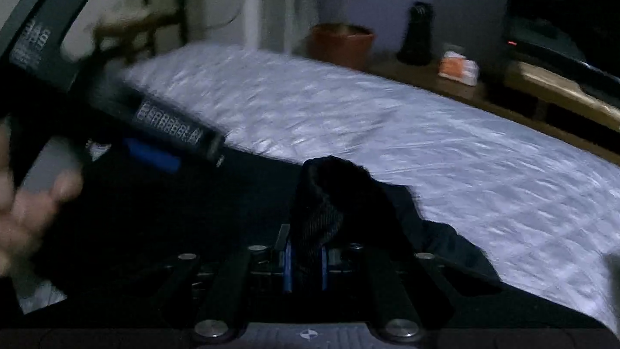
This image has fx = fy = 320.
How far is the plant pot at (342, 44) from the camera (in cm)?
113.3
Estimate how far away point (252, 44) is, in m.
1.284
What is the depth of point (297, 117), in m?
0.447
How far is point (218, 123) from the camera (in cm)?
42.6
